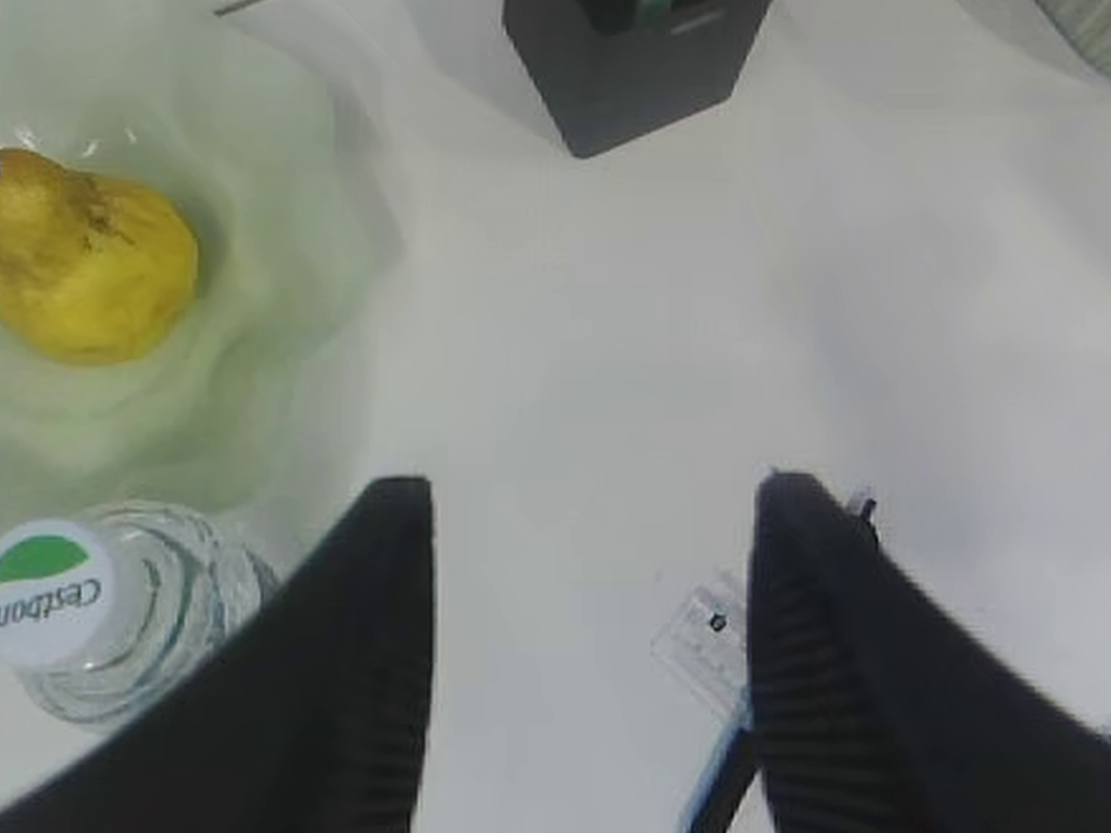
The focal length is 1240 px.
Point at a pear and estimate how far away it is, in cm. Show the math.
Location: (82, 254)
Edges: (43, 353), (95, 176)
Apparent size = sqrt((95 - 43)^2 + (353 - 176)^2) = 184 px
True size ≈ 6.1 cm
Depth = focal length * true size / apparent size = 1240 * 6.1 / 184 = 41.1 cm
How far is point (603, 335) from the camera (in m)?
0.477
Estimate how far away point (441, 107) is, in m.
0.505
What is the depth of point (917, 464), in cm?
46.9
